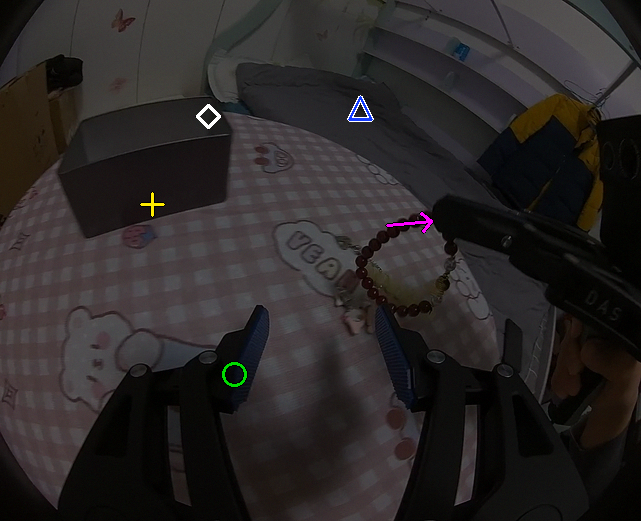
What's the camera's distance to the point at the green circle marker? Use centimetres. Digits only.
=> 7.0
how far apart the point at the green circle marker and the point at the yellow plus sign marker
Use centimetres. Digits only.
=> 15.8
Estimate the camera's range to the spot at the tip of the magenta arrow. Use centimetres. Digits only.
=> 11.5
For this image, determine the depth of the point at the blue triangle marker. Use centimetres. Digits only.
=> 112.5
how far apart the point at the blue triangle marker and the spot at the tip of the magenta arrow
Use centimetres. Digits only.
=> 124.1
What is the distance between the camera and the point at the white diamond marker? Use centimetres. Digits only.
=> 20.9
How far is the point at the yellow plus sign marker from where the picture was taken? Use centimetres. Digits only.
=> 16.0
